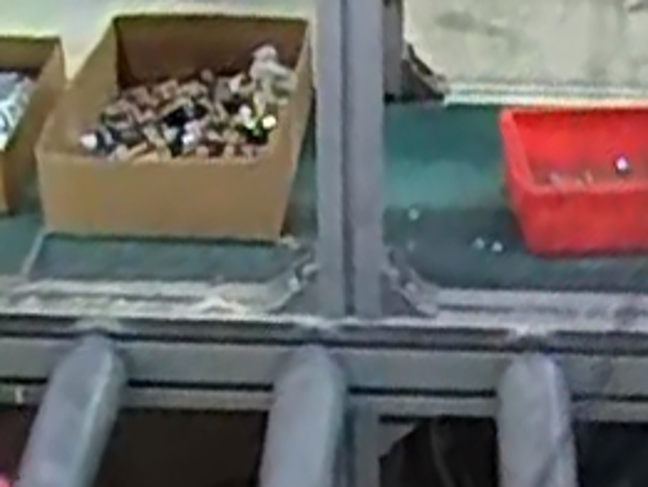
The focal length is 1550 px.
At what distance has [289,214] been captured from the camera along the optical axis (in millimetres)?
1139

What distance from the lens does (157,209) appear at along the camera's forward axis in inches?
42.54

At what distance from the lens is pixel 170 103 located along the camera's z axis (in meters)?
1.255

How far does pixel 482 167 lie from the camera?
117.3 cm

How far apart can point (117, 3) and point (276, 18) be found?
0.147m

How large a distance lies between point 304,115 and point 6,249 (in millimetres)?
253

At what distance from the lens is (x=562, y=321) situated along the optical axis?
3.427 ft

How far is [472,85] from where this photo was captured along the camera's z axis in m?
1.337

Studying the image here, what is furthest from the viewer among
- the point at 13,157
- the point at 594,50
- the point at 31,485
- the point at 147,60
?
the point at 594,50

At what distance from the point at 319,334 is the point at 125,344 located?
128 mm

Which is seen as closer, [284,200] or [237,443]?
[284,200]

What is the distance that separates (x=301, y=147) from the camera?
3.850 ft

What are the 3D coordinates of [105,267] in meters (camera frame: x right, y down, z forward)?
(-0.148, 0.016, 1.072)

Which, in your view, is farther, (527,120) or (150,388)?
(527,120)

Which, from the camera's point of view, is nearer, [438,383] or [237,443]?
[438,383]

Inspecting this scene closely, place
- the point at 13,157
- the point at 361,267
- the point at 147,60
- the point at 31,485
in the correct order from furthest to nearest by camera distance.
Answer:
the point at 147,60, the point at 13,157, the point at 361,267, the point at 31,485

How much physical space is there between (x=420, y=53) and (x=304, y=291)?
38.3cm

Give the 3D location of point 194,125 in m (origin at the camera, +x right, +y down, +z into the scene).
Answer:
(-0.100, -0.092, 1.211)

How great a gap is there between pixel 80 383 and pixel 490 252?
30.1 cm

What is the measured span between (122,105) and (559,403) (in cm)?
44.7

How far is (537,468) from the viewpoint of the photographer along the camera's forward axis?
1.020 metres

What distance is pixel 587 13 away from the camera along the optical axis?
152.4cm

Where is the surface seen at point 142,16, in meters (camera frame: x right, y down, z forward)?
(-0.148, -0.187, 1.283)
